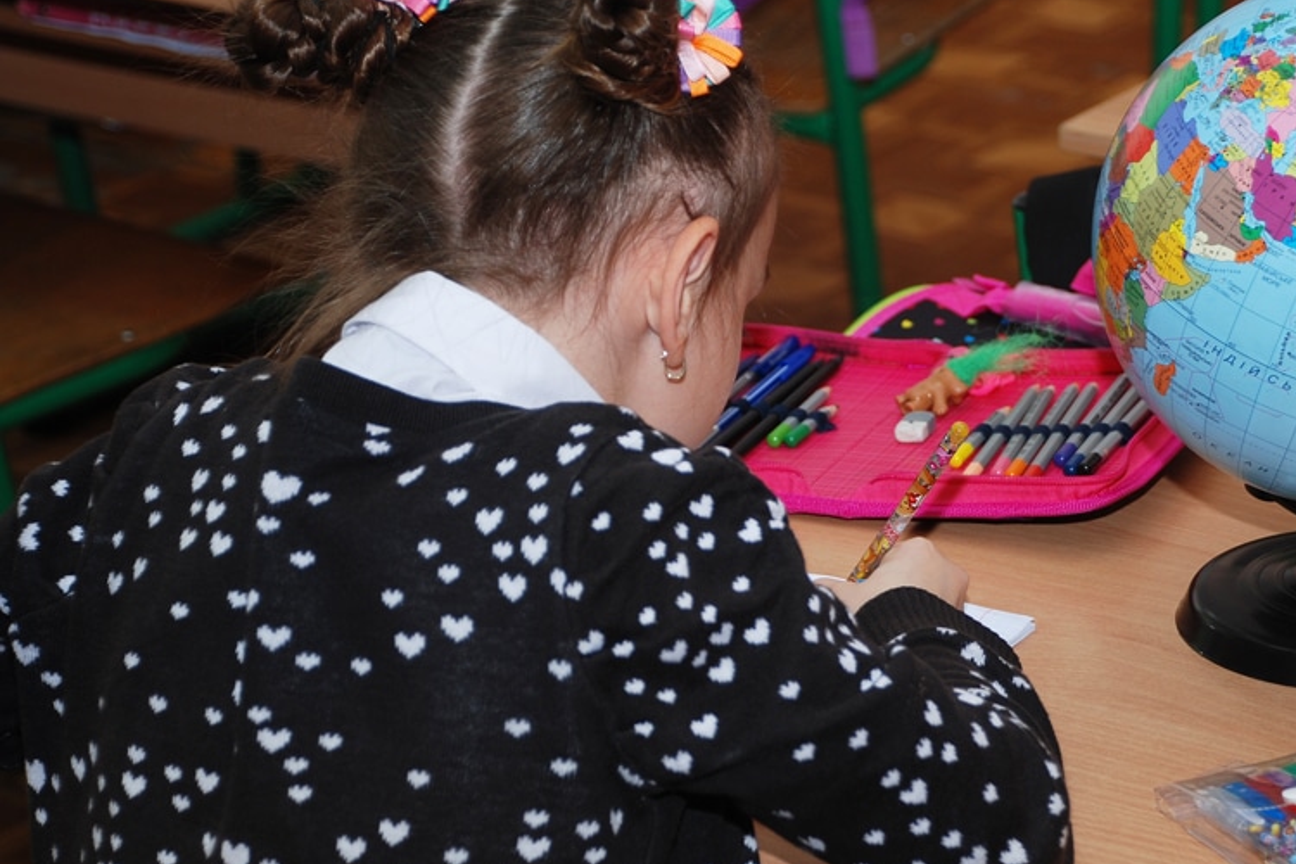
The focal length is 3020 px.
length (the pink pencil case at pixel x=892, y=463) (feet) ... 0.7
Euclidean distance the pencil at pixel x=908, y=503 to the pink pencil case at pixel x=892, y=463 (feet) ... 0.4
